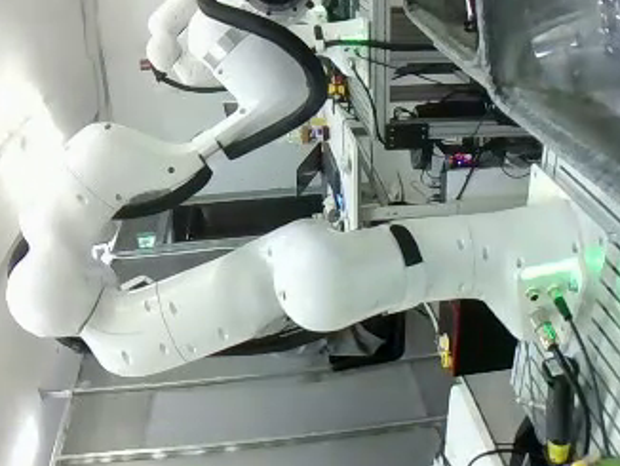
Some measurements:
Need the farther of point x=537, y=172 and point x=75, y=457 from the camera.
point x=75, y=457
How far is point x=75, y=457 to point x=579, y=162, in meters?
3.52 m
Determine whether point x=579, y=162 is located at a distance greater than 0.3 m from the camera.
yes
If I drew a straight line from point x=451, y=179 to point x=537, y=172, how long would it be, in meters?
1.54 m
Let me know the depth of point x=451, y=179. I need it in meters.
2.45 m
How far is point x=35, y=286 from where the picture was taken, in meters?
0.77 m
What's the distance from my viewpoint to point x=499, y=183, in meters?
2.44 m
